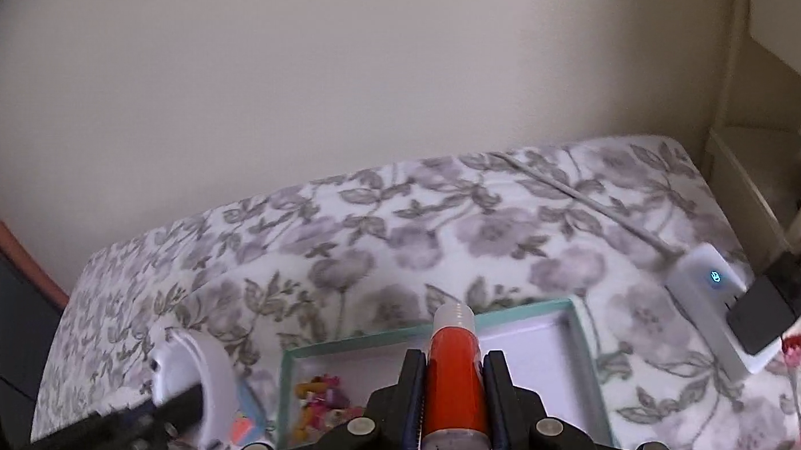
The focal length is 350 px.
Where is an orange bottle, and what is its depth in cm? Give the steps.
Location: (456, 388)
Opposite edges: (425, 384), (483, 384)
Size in pixels = 483 - 425 = 58 px
True size ≈ 1.8 cm
Distance = focal length · true size / size in pixels = 350 · 1.8 / 58 = 10.9 cm
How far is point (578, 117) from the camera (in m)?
0.387
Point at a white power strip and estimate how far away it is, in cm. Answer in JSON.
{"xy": [716, 299], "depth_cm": 21.4}
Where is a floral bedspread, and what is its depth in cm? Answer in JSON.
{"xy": [387, 231], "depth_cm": 35.7}
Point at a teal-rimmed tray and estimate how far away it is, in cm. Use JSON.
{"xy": [582, 351], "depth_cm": 23.1}
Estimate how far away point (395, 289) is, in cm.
31.3
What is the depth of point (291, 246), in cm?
37.1
